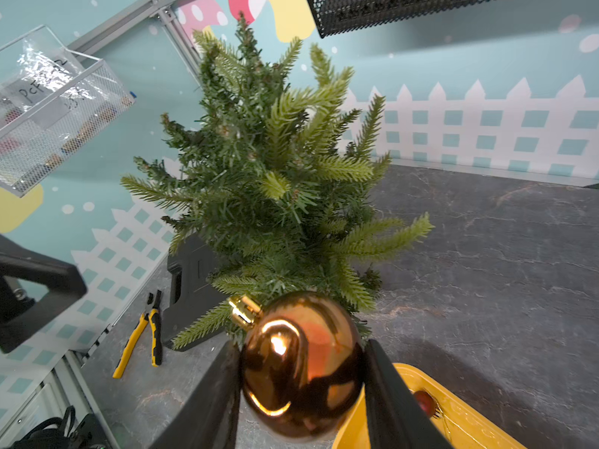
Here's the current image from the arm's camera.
**Question:** The point at (322, 97) is how far from the camera?
[A] 14.6 cm [B] 22.8 cm [C] 35.6 cm [D] 9.4 cm
**Answer:** [A] 14.6 cm

**Question:** is the point at (177, 104) more distant from the lens than the point at (510, 422)
[A] No [B] Yes
**Answer:** [B] Yes

**Question:** How big is the depth gap between the point at (134, 385) and the point at (318, 218)?
[A] 10.8 cm [B] 22.7 cm [C] 47.9 cm [D] 5.1 cm
**Answer:** [B] 22.7 cm

**Question:** Less than 40 cm from the camera: is that where the point at (154, 249) is?
[A] No [B] Yes
**Answer:** [A] No

